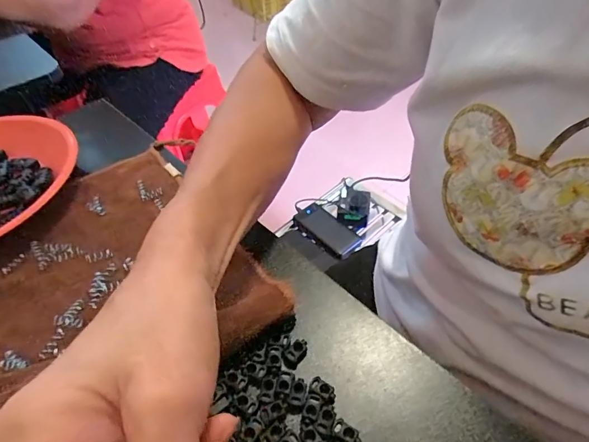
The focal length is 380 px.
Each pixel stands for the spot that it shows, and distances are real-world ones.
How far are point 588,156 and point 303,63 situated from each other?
0.181 meters

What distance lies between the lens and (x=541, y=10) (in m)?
0.172

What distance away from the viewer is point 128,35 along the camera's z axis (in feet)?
2.801

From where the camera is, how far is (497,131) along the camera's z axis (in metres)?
0.197

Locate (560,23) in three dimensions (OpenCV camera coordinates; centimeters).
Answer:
(11.6, -8.6, 16.7)

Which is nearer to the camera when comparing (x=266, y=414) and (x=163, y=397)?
(x=163, y=397)

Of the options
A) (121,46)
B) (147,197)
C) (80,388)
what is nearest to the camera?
(80,388)

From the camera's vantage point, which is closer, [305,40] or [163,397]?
[163,397]

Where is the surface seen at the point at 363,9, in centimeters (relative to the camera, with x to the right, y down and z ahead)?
(4.2, -12.9, 23.5)

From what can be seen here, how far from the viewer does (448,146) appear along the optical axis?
22.4 cm

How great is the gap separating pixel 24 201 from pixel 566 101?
1.283 ft

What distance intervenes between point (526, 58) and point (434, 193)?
0.089 m

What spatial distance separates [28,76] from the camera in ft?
2.328

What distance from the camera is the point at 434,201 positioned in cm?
24.7

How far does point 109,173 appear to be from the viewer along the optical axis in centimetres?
36.2

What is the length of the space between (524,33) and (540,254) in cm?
11.1

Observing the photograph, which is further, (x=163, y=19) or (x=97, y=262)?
(x=163, y=19)

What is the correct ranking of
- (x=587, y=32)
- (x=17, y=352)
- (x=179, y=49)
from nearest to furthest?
(x=587, y=32), (x=17, y=352), (x=179, y=49)

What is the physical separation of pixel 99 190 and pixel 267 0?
7.529ft

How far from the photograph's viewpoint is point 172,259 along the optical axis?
0.168 metres

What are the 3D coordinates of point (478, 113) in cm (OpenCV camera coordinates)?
(9.8, -5.7, 20.6)

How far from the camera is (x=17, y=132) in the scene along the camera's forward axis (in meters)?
0.384
